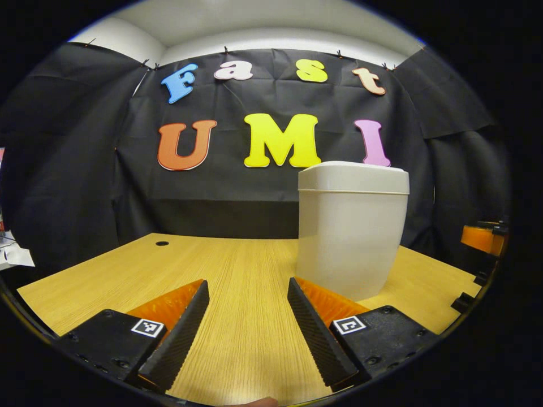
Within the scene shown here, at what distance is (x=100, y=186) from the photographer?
56.3 centimetres

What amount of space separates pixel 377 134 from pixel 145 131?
45.49 inches

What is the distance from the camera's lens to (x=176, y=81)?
0.694m

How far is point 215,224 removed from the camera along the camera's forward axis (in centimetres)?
71.7

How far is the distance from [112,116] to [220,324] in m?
1.117

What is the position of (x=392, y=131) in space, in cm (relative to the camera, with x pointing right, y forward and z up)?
(63.5, 70.5, 41.7)

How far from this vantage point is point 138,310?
6.9 centimetres

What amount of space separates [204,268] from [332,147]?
74.3cm

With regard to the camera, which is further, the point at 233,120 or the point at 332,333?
the point at 233,120

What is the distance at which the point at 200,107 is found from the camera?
2.392 feet

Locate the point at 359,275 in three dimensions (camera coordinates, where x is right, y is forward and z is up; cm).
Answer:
(15.5, 26.2, -13.6)

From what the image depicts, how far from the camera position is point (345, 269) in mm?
260

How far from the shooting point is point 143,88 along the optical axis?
660 millimetres

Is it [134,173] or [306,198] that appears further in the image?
[134,173]

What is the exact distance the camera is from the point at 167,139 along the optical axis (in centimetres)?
70.4

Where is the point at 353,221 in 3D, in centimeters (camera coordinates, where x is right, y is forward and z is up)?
(12.3, 24.7, -2.9)

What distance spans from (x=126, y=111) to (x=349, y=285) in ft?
4.185

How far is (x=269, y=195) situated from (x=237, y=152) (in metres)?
0.249

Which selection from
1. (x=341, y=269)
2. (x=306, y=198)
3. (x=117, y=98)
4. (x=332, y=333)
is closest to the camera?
(x=332, y=333)

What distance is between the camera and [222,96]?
2.420ft

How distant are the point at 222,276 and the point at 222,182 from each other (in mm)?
455

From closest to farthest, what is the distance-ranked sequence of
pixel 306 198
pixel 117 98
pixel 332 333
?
1. pixel 332 333
2. pixel 306 198
3. pixel 117 98
